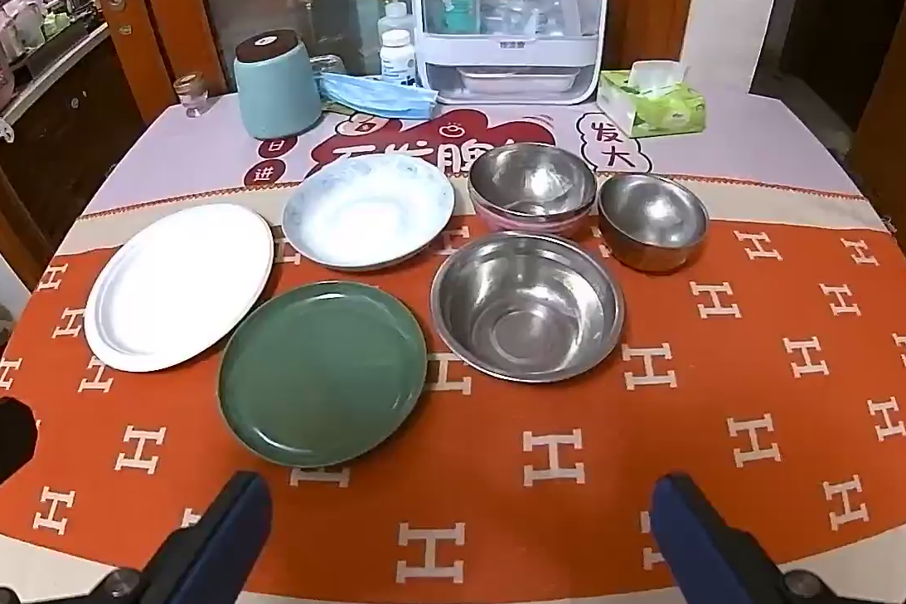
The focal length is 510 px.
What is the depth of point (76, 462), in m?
0.355
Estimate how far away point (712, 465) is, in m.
0.353
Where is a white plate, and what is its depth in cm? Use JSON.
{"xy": [185, 277], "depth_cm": 48.1}
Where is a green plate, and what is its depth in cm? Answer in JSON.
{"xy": [323, 371], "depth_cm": 40.7}
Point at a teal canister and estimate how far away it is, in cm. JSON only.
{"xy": [273, 67], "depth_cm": 55.1}
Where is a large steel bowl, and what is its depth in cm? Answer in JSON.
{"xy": [525, 307], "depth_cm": 44.3}
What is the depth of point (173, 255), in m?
0.501
